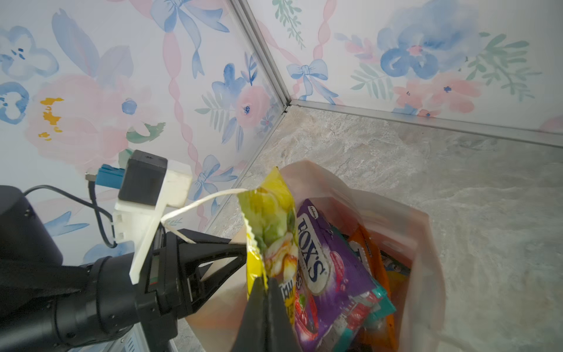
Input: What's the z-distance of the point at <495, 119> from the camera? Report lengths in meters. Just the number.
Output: 0.380
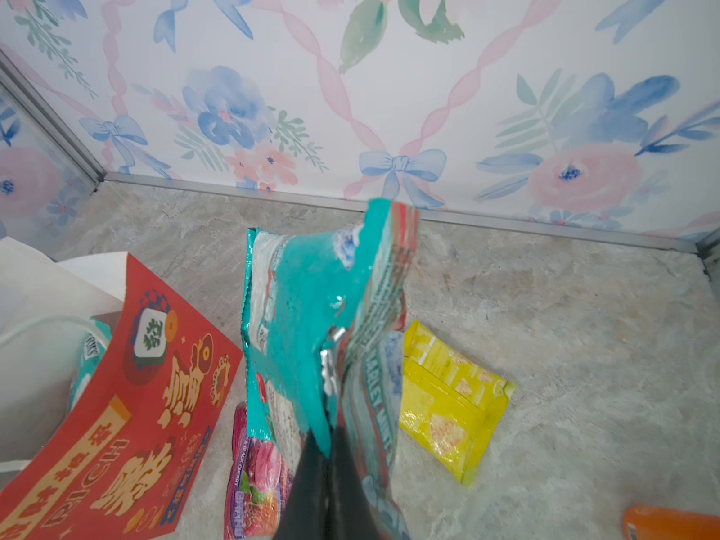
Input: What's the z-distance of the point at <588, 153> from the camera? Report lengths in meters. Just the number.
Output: 0.470
